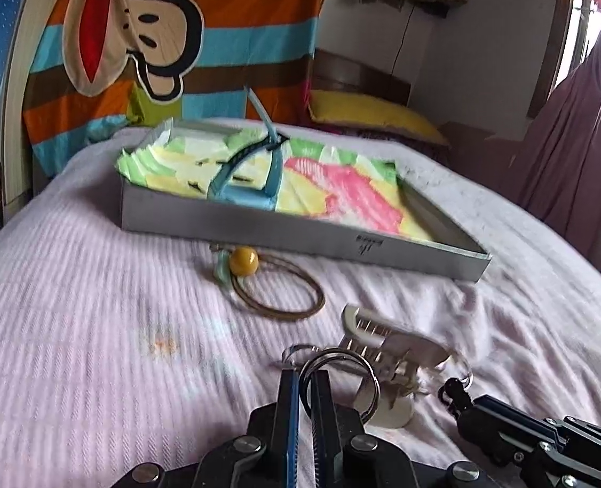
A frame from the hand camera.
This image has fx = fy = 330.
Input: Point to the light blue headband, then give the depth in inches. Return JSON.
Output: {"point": [273, 175], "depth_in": 10.9}
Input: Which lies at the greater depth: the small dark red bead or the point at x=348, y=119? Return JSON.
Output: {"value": null}
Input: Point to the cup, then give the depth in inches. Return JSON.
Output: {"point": null, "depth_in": null}
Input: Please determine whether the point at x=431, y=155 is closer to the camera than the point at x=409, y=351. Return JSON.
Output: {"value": false}
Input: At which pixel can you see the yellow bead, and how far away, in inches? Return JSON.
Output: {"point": [244, 260], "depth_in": 7.6}
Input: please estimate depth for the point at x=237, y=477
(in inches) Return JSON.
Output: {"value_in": 2.4}
